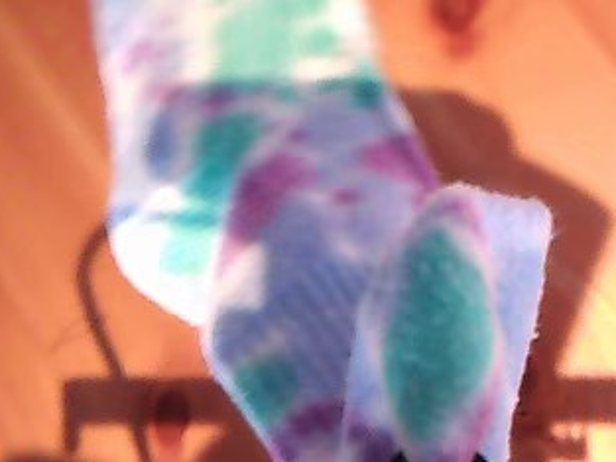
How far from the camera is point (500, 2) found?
27.5cm

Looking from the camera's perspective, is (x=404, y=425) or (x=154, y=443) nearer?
(x=404, y=425)

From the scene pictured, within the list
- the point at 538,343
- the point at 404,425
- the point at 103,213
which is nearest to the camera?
the point at 404,425

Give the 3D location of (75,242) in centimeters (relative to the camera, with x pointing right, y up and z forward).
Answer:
(-7.0, -0.4, 28.4)

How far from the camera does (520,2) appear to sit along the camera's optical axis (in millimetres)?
274

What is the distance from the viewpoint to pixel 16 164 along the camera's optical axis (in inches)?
11.41

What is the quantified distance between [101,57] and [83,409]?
0.108 metres

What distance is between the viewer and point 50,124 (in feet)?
0.951

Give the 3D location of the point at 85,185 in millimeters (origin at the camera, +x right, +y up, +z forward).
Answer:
(-67, 13, 286)

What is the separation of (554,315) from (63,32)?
17.4cm

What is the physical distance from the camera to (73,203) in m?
0.286

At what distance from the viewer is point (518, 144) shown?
0.880 ft

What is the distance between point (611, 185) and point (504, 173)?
3.2 centimetres

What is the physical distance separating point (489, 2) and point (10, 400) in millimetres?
188

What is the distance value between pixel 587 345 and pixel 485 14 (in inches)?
4.17

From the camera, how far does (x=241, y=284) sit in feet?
0.585

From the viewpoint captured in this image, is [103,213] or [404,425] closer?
[404,425]

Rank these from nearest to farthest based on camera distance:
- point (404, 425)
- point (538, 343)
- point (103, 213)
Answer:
point (404, 425) → point (538, 343) → point (103, 213)

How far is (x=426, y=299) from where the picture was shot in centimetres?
12.1

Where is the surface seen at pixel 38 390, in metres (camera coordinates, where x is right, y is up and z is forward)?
(-0.080, -0.048, 0.279)

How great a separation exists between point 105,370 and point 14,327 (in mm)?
31

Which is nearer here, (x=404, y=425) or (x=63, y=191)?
(x=404, y=425)

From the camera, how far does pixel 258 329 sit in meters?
0.175
